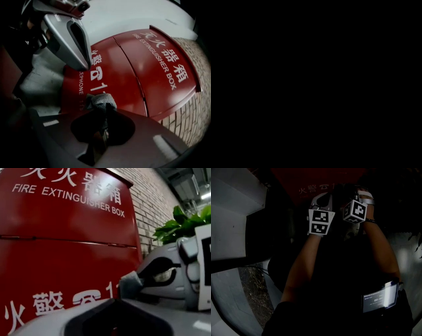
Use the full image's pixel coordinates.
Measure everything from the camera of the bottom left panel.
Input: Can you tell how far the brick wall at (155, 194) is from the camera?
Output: 0.976 meters from the camera.
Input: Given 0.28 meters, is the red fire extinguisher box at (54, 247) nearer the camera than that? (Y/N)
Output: Y
